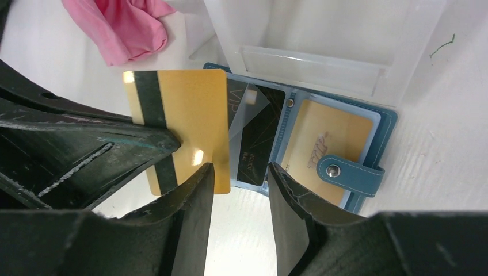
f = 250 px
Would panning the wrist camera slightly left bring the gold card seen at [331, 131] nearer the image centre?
No.
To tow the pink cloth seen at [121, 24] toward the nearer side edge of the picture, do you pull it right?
No.
